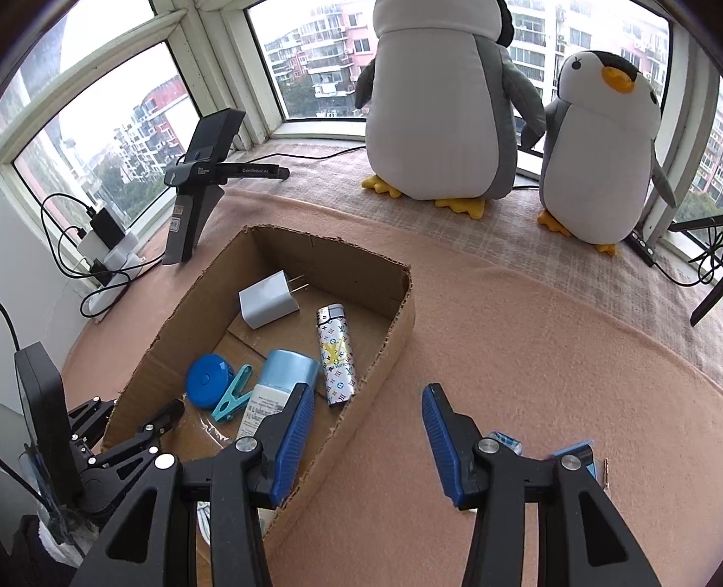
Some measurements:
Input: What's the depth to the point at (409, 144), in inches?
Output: 10.4 inches
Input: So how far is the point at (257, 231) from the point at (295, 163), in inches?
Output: 9.8 inches
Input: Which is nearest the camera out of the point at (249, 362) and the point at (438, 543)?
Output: the point at (438, 543)
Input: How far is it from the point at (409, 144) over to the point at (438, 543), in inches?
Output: 13.5 inches
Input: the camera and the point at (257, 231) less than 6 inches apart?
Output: no
